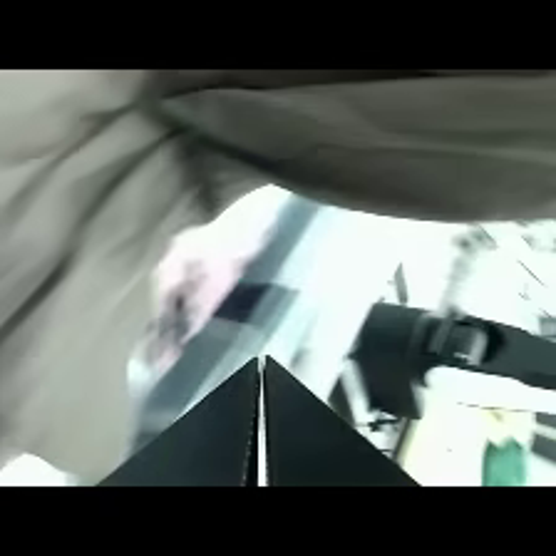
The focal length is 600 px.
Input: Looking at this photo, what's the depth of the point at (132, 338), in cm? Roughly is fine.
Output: Estimated at 40 centimetres.
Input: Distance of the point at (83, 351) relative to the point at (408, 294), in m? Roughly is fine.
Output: I get 0.58 metres.
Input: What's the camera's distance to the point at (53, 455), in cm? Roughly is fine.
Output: Approximately 35 centimetres.
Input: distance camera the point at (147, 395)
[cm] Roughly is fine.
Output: The camera is 44 centimetres from the point at (147, 395).
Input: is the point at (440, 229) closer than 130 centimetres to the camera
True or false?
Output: True
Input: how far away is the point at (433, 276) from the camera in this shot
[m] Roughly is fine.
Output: The camera is 0.92 metres from the point at (433, 276).
